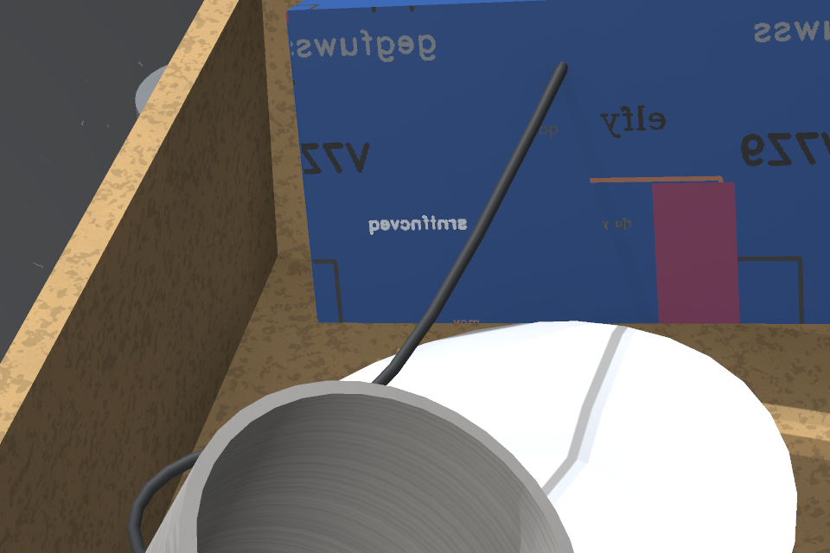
Input: Pixel (399, 430) is how far from the camera?
Output: Roughly 401 mm from the viewpoint.
Input: depth from camera for pixel (140, 416)
Output: I'd estimate 565 mm.
Input: Pixel (277, 338) is less than 1200 mm from camera, true? Answer yes or no.
Output: yes
Input: How far is pixel (635, 333) from me, looking through this camera?
Output: Depth: 535 mm.
Input: Kindly provide the distance between pixel (635, 333) and pixel (277, 338).
Output: Just about 164 mm.
Input: i need the depth for pixel (552, 105)
Output: About 533 mm.
